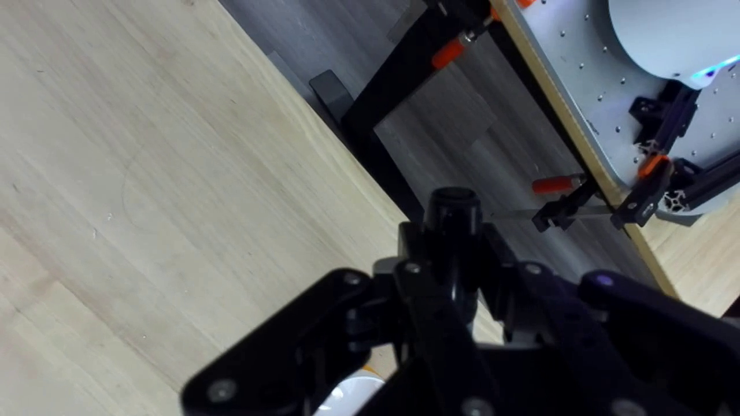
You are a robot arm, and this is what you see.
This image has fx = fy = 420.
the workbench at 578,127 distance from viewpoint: 0.460m.
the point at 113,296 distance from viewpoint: 0.322m.
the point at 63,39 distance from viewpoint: 0.325m.
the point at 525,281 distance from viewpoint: 0.122m.
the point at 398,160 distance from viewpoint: 1.331m.
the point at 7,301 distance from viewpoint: 0.303m.
